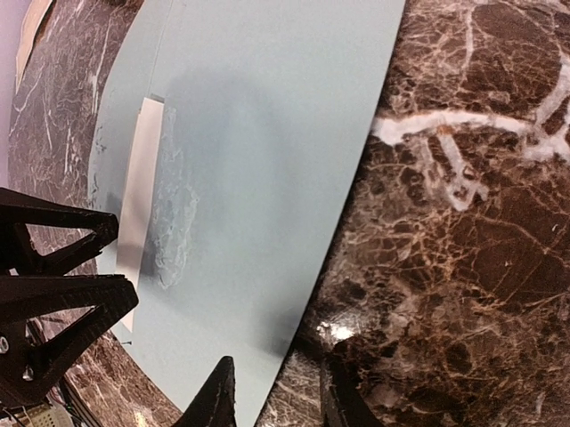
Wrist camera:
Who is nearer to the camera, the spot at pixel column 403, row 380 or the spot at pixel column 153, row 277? The spot at pixel column 403, row 380
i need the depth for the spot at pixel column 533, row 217 Around 5.8 centimeters
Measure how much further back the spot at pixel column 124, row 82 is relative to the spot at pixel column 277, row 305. Around 4.4 centimeters
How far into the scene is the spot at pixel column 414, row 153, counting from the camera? Around 7.5 centimeters
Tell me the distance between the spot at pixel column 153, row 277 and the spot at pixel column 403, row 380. Around 11.8 centimeters
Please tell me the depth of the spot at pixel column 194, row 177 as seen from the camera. Around 11.6 centimeters
